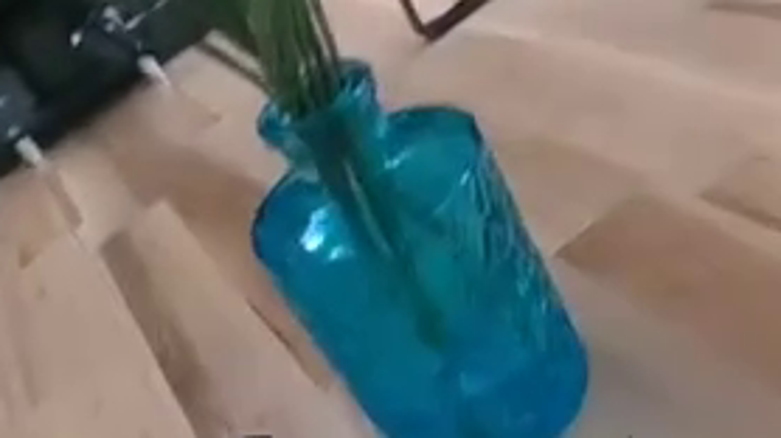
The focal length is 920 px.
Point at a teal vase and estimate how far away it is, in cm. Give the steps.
Pixel: (391, 240)
Edges: (307, 329), (520, 222)
Span in pixels = √((520 − 307)² + (329 − 222)²) = 238 px
True span ≈ 5.8 cm
Depth = focal length × true span / span in pixels = 920 × 5.8 / 238 = 22.4 cm
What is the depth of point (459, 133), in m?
0.216
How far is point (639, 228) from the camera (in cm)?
29.6
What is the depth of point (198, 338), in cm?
37.4
